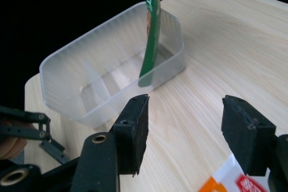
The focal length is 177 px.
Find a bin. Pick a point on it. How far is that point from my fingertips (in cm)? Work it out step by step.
Where the fingertips would meet: pixel (182, 105), depth: about 11.2 cm
Bin: pixel (79, 78), depth: about 37.2 cm
Forward = object depth - fingertip depth = 37.2 - 11.2 = 26.0 cm
Right of the fingertips: about -19.8 cm
Down from the fingertips: about -4.0 cm
Distance = sqrt(forward^2 + right^2 + down^2) = sqrt(26.0^2 + (-19.8)^2 + (-4.0)^2) = 32.9 cm
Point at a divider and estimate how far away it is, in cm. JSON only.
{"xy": [96, 83], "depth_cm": 37.4}
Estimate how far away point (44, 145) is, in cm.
20.5
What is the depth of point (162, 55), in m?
0.38
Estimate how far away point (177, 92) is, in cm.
31.4
